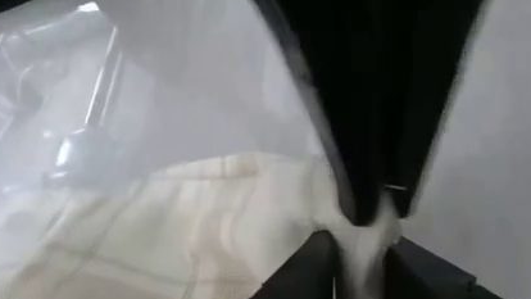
required end effector move to reach the cloth @ (132, 263)	91 millimetres left; 40 millimetres down; 63 millimetres forward.
